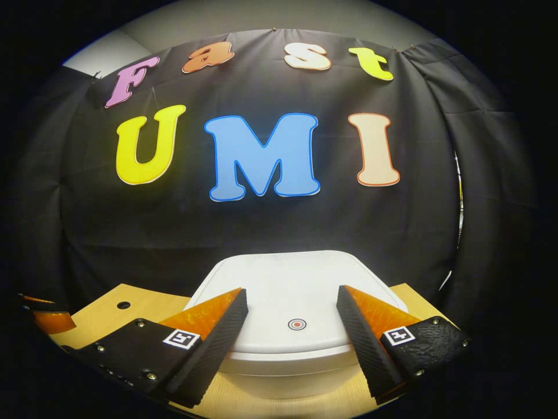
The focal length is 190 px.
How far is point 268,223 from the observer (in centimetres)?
54.6

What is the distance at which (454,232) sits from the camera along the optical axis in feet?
1.646

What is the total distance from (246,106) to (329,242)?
0.551 metres

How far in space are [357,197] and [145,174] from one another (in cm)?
69.0

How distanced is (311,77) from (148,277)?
0.997 metres

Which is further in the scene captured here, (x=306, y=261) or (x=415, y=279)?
(x=415, y=279)

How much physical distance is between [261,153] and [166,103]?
1.389 ft

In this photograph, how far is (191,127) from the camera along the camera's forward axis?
1.601ft

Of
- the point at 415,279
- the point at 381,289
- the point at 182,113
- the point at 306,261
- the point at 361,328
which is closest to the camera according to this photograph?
the point at 361,328

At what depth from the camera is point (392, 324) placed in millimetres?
74

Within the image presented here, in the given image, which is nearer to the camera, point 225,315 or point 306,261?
point 225,315

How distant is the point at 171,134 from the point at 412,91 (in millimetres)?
936

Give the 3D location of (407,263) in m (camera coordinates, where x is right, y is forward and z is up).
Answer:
(0.485, 0.558, -0.234)

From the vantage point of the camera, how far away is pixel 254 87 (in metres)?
0.483

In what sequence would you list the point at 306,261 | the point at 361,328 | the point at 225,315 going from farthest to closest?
the point at 306,261
the point at 225,315
the point at 361,328

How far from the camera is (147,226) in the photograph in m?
0.508

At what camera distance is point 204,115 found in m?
0.486

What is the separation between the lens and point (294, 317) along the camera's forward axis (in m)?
0.136

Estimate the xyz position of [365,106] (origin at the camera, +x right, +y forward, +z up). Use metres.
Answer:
(0.287, 0.502, 0.407)

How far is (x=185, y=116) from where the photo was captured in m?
0.479

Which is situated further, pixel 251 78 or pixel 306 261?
pixel 251 78

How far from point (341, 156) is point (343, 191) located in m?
0.125

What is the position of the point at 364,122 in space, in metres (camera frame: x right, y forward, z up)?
(0.274, 0.510, 0.331)
